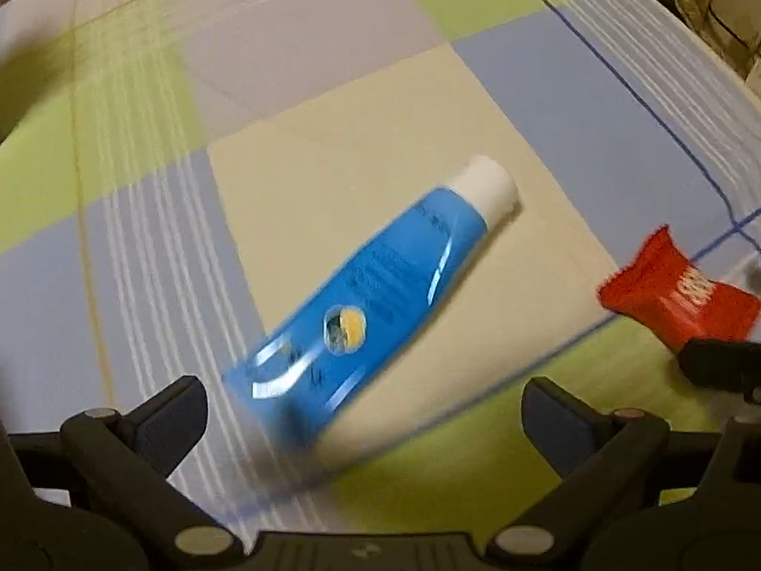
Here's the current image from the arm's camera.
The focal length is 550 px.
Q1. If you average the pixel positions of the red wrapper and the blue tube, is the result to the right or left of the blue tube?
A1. right

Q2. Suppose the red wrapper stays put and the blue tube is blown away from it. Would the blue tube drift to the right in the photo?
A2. no

